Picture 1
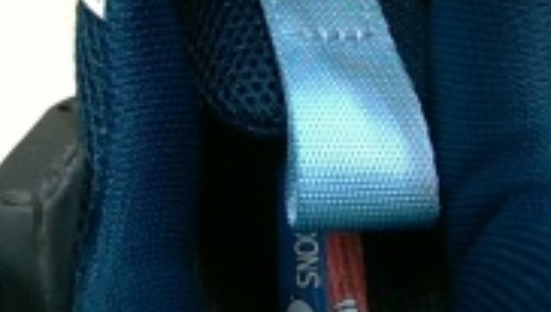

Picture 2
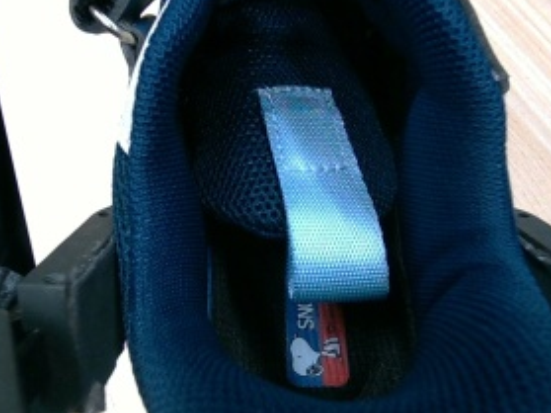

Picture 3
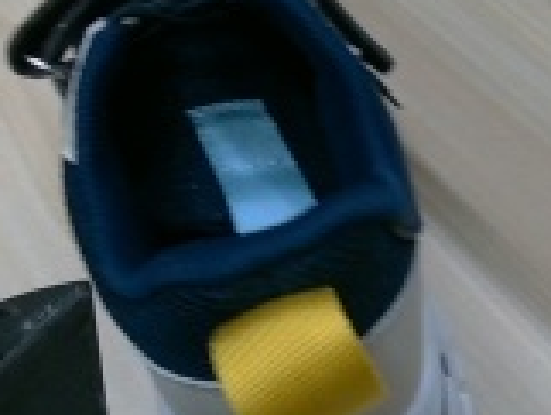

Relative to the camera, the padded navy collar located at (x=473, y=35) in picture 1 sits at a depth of 0.08 meters.
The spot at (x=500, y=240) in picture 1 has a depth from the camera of 0.07 meters.
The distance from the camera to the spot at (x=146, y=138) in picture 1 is 0.07 meters.
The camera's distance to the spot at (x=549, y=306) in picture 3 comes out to 0.21 meters.
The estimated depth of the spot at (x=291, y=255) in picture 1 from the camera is 0.08 meters.
